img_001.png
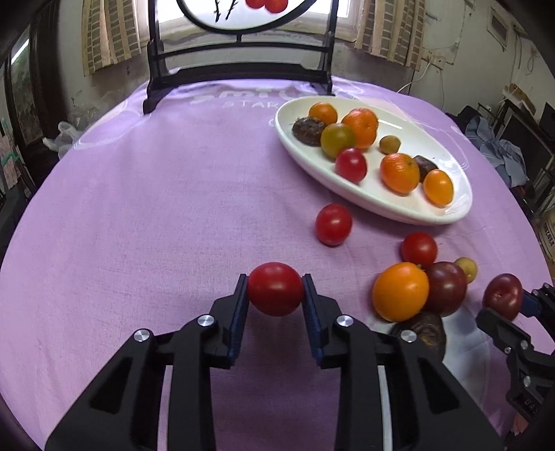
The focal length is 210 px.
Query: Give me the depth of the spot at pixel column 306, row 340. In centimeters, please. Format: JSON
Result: {"value_cm": 11.5}
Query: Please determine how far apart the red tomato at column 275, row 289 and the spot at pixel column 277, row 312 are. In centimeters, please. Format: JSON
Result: {"value_cm": 1.4}
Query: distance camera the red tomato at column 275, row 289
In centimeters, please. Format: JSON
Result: {"value_cm": 10.2}
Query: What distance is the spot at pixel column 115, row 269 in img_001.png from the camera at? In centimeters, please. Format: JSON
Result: {"value_cm": 12.7}
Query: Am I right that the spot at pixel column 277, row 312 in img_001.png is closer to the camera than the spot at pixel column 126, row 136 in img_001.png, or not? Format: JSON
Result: {"value": true}
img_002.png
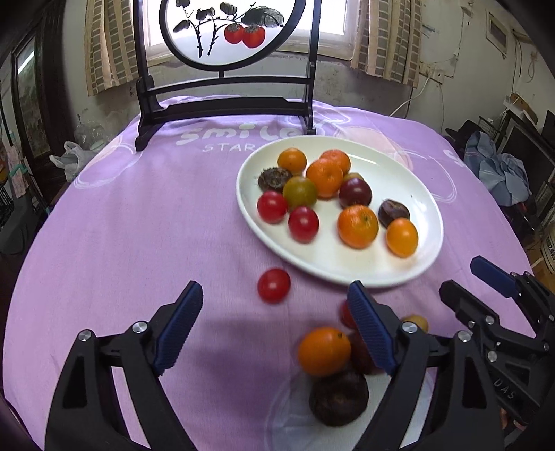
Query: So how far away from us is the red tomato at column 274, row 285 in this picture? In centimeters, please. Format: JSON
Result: {"value_cm": 16.3}
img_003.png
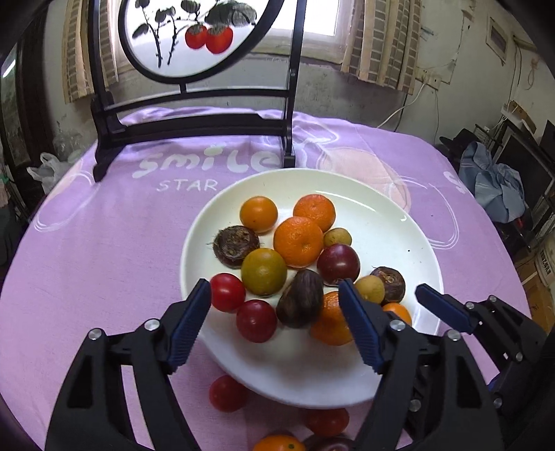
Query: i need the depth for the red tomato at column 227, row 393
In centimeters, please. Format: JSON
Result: {"value_cm": 11.0}
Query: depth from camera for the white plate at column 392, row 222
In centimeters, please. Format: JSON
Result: {"value_cm": 23.4}
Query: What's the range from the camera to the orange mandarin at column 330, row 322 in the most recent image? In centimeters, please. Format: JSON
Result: {"value_cm": 13.8}
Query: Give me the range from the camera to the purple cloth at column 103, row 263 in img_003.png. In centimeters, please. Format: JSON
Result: {"value_cm": 18.0}
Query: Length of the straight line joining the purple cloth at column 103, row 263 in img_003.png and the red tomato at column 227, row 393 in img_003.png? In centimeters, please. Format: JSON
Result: {"value_cm": 18.8}
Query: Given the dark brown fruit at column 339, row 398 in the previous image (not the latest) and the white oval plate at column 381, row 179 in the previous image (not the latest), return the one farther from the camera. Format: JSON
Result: {"value": "white oval plate"}
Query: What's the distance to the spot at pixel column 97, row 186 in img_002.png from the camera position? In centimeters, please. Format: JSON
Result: {"value_cm": 25.9}
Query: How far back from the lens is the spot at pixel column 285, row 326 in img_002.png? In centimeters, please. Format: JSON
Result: {"value_cm": 16.2}
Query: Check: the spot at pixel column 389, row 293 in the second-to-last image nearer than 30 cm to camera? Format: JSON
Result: {"value": true}
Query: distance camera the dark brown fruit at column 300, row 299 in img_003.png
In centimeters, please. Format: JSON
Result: {"value_cm": 13.6}
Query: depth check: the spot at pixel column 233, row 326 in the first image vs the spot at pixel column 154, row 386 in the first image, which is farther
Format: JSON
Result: {"value": "spot at pixel column 233, row 326 in the first image"}
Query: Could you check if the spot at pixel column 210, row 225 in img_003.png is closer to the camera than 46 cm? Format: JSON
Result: {"value": true}
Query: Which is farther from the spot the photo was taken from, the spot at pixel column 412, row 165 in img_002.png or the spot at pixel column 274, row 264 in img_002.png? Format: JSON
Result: {"value": "spot at pixel column 412, row 165 in img_002.png"}
